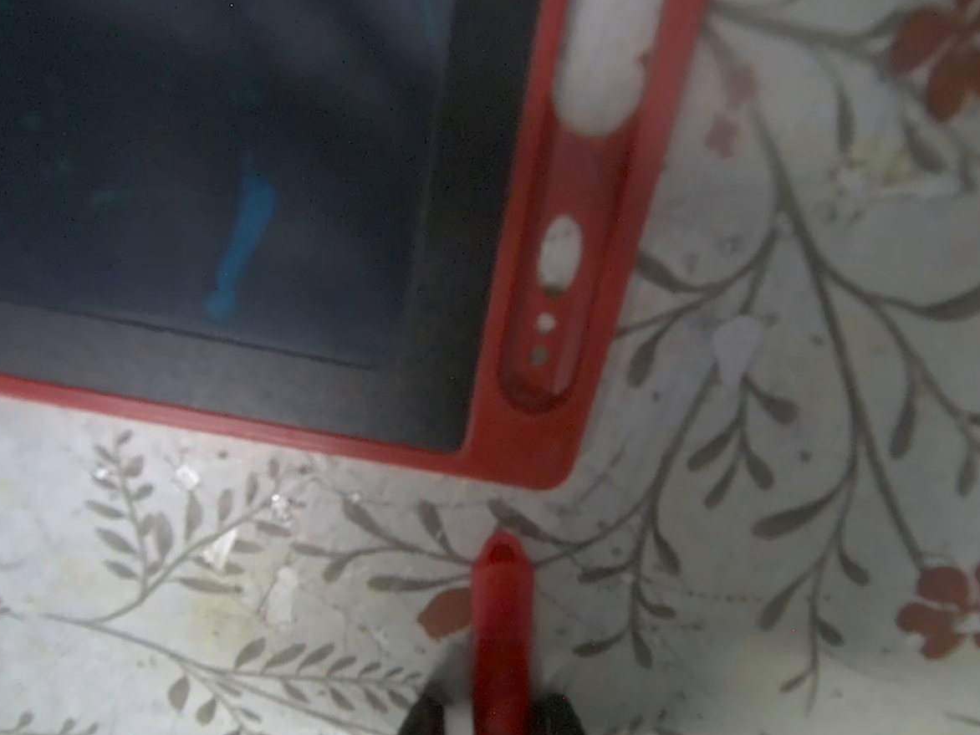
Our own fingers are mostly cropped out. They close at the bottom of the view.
Shift needed to aim at the red stylus located at [502, 573], excluding any forward motion?
=> Right 0.000 meters and up 0.031 meters
